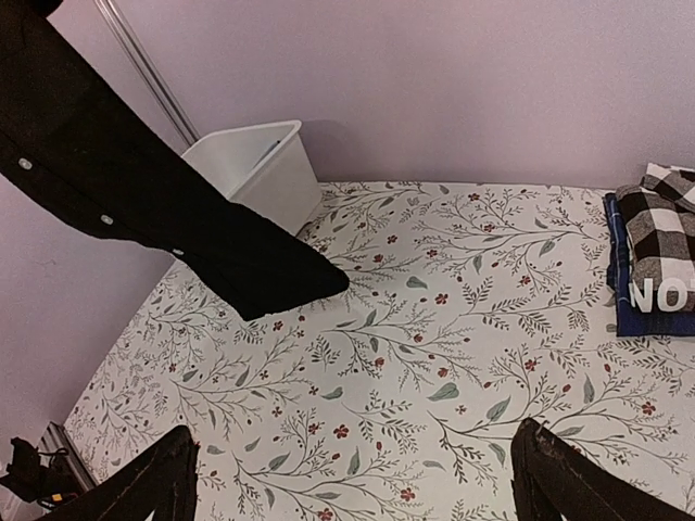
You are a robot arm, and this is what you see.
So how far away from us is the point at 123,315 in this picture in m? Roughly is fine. ~0.74 m
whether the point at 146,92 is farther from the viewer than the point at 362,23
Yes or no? Yes
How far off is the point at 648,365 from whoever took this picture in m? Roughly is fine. ~0.28 m
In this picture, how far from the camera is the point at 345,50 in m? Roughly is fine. ~0.51 m
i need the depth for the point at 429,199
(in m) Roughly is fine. ~0.59 m
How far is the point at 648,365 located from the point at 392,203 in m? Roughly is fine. ~0.46 m
